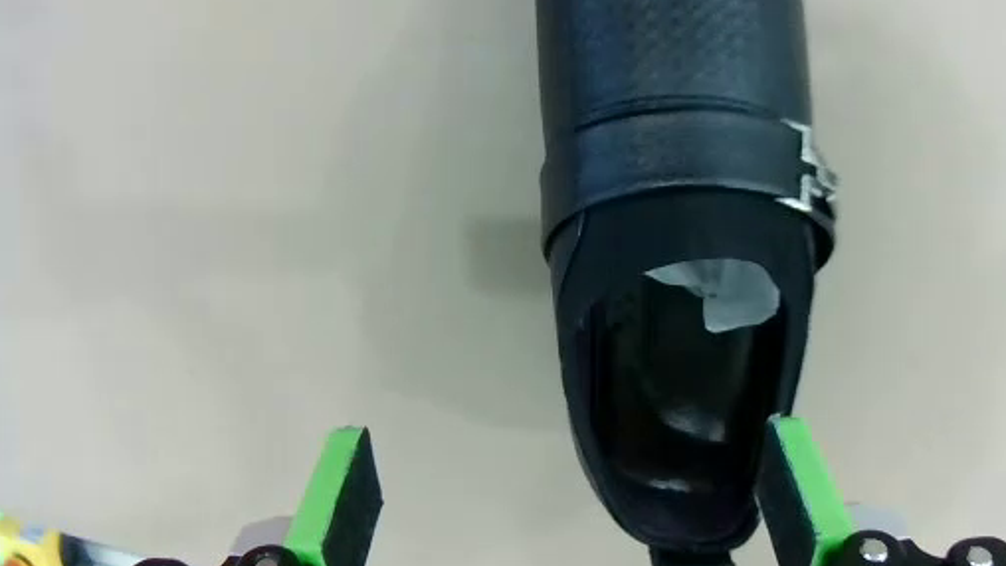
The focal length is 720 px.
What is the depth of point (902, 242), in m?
0.26
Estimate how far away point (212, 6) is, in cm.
24.6
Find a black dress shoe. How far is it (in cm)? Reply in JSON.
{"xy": [688, 188], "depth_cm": 16.7}
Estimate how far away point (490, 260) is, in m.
0.27
